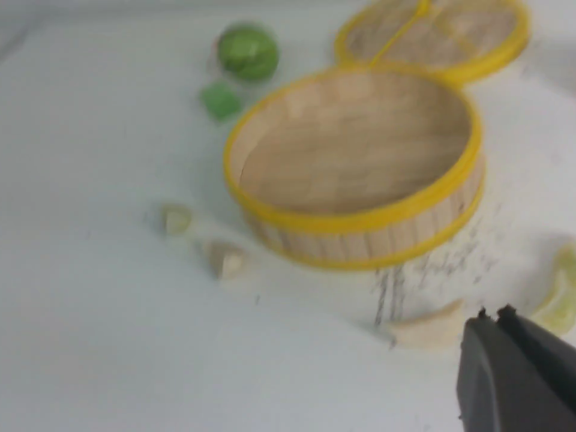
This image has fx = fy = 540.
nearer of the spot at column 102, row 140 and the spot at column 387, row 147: spot at column 387, row 147
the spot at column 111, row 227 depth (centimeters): 57.1
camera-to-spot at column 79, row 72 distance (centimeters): 85.9
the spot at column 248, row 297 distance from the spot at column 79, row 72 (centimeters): 57.9
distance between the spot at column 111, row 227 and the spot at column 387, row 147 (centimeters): 29.6
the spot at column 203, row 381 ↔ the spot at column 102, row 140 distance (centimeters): 40.3
